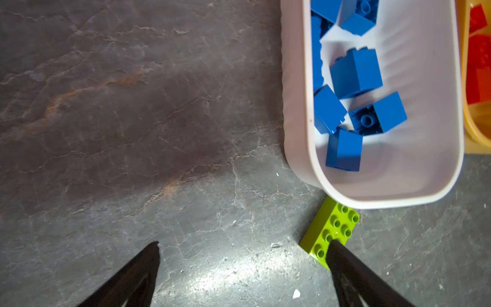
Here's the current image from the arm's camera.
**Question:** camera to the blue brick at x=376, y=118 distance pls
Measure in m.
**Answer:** 0.186 m

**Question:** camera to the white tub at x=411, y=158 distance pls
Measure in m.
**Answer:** 0.189 m

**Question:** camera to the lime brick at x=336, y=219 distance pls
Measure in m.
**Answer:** 0.175 m

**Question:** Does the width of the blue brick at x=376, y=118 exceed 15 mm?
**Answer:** yes

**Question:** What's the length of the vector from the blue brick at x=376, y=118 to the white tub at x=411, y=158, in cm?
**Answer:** 5.8 cm

